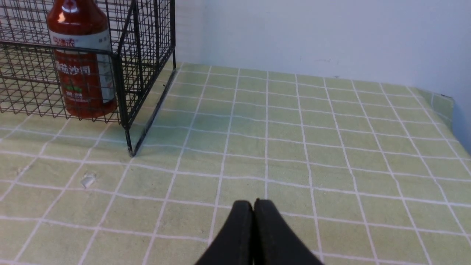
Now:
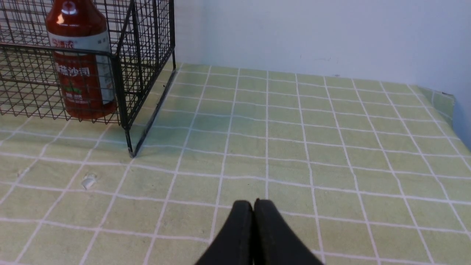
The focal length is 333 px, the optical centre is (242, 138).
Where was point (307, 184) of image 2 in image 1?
[306, 184]
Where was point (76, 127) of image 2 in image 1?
[76, 126]
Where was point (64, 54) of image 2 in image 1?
[65, 52]
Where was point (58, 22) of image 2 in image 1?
[59, 20]
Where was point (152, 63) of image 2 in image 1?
[152, 62]
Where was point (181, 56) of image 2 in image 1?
[181, 55]
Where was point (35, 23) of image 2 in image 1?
[36, 21]
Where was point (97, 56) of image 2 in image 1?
[98, 55]
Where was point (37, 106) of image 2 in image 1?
[37, 104]
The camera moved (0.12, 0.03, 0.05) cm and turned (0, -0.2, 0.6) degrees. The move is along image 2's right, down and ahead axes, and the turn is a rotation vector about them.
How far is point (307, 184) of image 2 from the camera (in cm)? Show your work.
Same point in image 1: (306, 184)
Lens distortion: small
Corrected for the turn = (306, 184) rotated by (0, 0.2, -0.6) degrees = (308, 183)
Shift in x = 308 - 307 = 1 px, too small to triangulate
Depth ≈ 36.1 cm
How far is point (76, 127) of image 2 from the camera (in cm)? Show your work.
Same point in image 1: (76, 126)
Lens distortion: small
Corrected for the turn = (76, 126) rotated by (0, 0.2, -0.6) degrees = (77, 128)
Shift in x = 77 - 76 = 1 px, too small to triangulate
Depth ≈ 41.0 cm
